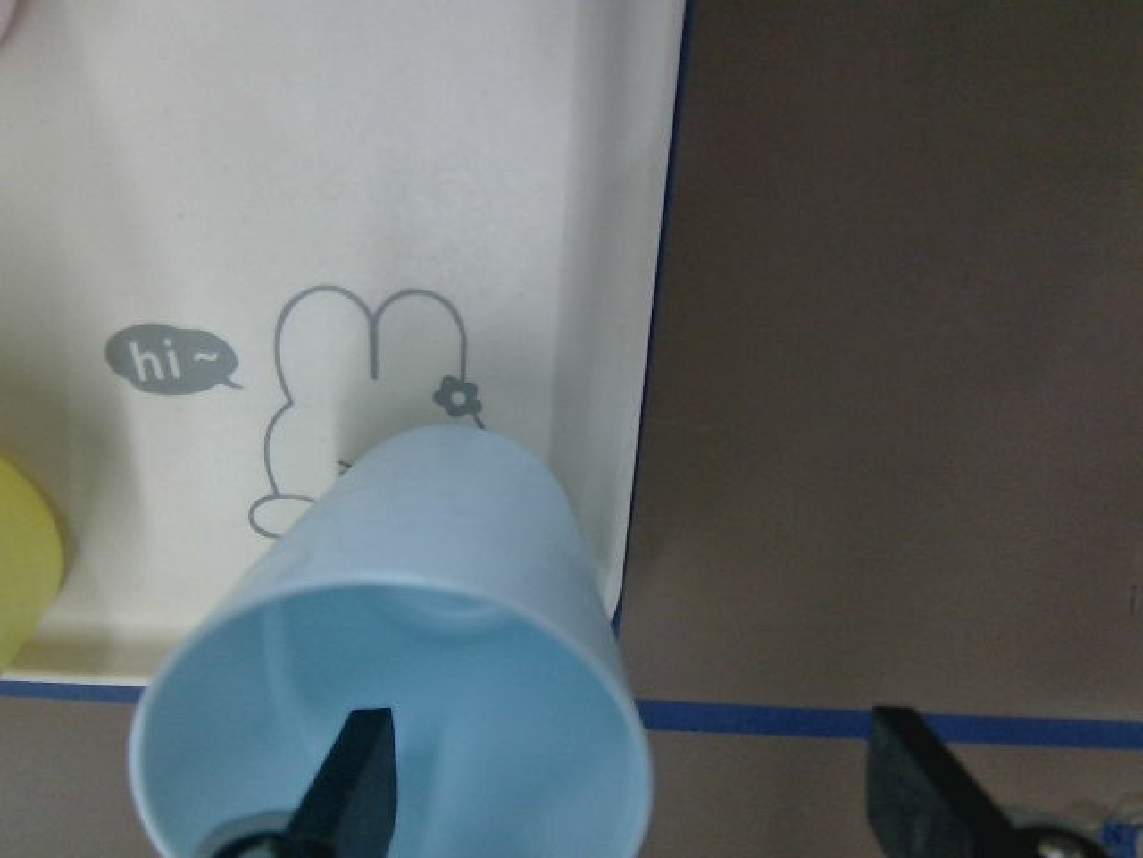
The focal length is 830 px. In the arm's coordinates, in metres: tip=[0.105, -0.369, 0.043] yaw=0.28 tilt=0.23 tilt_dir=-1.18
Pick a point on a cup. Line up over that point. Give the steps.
Cup: pixel (506, 680)
Going straight down, the gripper lands at: (620, 589)
Gap right in the image ≈ -0.027 m
Gap up in the image ≈ -0.005 m
Image right, in the arm's axes = (cos(yaw), sin(yaw)) = (cos(0.28), sin(0.28)) = (0.961, 0.276)
Image up, in the arm's axes = (-sin(yaw), cos(yaw)) = (-0.276, 0.961)
Move = gap right × image right + gap up × image up = -0.027 × (0.961, 0.276) + (-0.005) × (-0.276, 0.961) = (-0.025, -0.012) m
Target = tip + move = (0.105, -0.369) + (-0.025, -0.012) = (0.080, -0.381) m
Length of the move = √((-0.025)² + (-0.012)²) = 0.028 m
Lined up before the move (within 0.02 m)? 0.028 ≥ 0.02, so no
